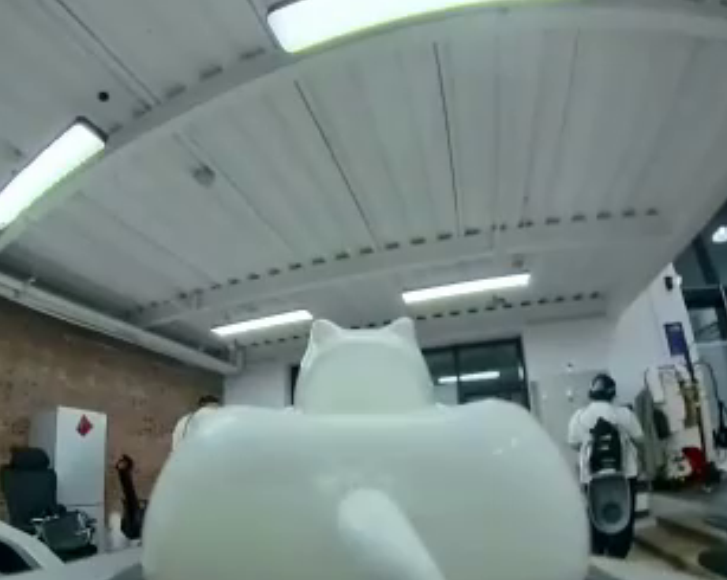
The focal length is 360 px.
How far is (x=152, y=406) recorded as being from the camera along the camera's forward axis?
379.0 centimetres

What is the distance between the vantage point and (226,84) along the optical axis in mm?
1651

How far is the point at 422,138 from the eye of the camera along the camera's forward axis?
2.245 m

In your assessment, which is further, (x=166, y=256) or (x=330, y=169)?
(x=166, y=256)

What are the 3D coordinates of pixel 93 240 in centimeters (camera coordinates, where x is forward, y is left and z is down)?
(271.4, 228.2, -52.4)

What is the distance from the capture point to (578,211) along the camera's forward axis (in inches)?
111.95

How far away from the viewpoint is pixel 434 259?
3.152m

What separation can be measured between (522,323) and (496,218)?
6.786ft

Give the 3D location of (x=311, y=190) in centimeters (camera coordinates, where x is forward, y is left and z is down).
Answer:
(263.0, 37.4, -72.7)

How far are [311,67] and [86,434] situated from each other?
3.206 metres

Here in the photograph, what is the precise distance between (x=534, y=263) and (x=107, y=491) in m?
5.033

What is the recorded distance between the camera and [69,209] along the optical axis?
2350 millimetres

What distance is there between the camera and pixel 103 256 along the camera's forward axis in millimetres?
2919

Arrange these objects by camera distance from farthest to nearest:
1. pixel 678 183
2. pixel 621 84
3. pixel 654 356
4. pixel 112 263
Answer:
pixel 654 356, pixel 112 263, pixel 678 183, pixel 621 84

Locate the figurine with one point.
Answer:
[365,493]

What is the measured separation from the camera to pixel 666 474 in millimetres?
3040

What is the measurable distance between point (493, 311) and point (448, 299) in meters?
0.813

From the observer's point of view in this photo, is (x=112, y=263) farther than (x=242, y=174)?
Yes
